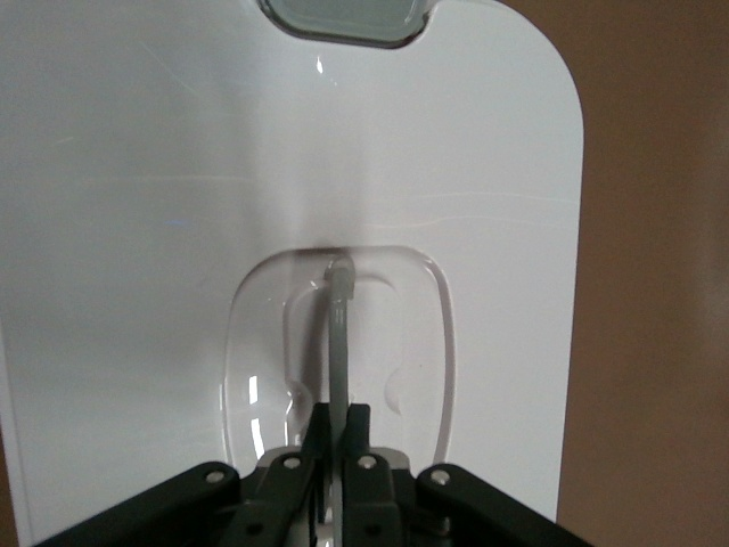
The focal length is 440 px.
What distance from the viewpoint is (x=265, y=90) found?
0.190 meters

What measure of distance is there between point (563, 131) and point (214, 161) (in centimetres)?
26.5

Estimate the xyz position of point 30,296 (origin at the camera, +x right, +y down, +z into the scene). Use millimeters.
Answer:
(-131, 7, 169)

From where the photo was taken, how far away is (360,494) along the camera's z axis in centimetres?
10.2

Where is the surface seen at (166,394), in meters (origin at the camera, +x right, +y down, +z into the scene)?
(-0.090, 0.052, 0.197)

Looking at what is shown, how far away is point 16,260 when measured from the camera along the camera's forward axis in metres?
0.164

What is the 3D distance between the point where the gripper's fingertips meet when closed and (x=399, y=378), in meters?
0.082

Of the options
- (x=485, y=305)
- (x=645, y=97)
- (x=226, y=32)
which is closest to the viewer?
(x=226, y=32)

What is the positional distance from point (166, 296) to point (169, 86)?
0.087m

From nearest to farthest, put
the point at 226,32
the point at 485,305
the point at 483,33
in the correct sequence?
the point at 226,32 → the point at 483,33 → the point at 485,305

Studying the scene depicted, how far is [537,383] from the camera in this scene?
0.309 metres

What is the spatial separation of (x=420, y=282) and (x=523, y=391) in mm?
120

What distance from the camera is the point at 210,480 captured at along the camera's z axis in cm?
10.9

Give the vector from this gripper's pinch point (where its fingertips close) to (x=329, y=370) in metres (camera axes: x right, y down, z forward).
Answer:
(-0.004, -0.027, 0.003)

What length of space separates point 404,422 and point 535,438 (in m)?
0.120

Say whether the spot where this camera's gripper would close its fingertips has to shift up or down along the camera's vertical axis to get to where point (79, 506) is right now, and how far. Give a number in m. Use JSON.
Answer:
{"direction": "down", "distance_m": 0.037}

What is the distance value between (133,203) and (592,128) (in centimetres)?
36.7

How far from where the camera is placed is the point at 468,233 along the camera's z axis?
25.8 cm

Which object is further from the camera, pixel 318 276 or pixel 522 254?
pixel 522 254

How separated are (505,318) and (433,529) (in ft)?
0.639

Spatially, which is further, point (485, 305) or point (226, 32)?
point (485, 305)

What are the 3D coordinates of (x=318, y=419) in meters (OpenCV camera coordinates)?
(-0.017, 0.047, 0.148)

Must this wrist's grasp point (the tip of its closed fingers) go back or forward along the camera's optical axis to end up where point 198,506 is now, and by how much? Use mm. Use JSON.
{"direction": "back", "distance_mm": 62}

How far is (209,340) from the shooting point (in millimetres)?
200

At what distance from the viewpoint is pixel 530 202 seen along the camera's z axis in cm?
28.4

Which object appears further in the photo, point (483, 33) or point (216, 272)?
point (483, 33)

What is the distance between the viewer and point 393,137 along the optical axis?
0.222 meters
